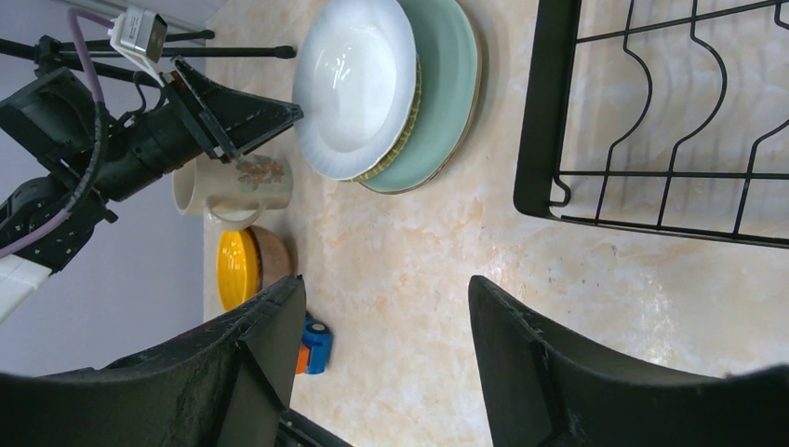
**Question:** Where is the dish rack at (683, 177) left-right relative to the gripper fingers, and how far? Give it in inches. Return JSON. Use signs: + is left.
**Answer:** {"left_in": -7.3}

**Question:** Which way, and how far, should the hand shift sideways to be centered on the beige mug? Give it in inches. Return JSON. Positive means left.
**Answer:** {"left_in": 7.6}

**Question:** Along the approach direction, how far must the gripper still advance to reach the beige mug? Give it in inches. Return JSON.
**Answer:** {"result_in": 11.9}

**Question:** Is the white round plate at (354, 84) sitting left or right of the fingertips? Return JSON.
**Answer:** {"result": "left"}

